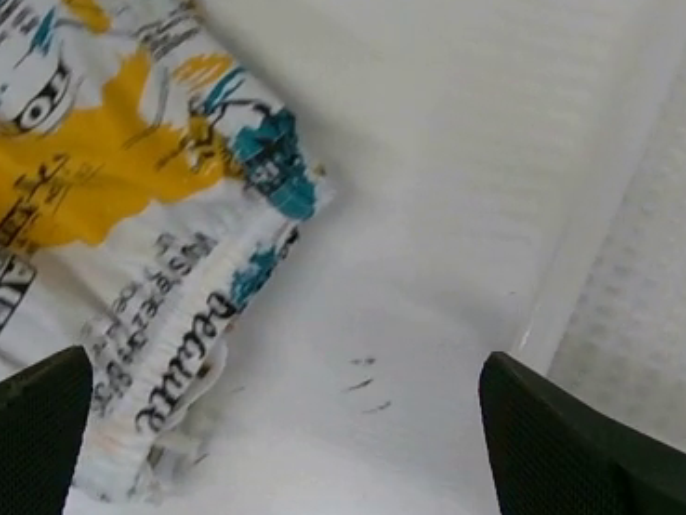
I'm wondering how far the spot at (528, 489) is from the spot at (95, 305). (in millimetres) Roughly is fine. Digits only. 199
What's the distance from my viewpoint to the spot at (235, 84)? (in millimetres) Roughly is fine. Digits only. 262
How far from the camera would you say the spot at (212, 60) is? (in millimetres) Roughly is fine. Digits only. 265
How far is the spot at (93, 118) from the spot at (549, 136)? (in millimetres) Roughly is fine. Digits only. 193
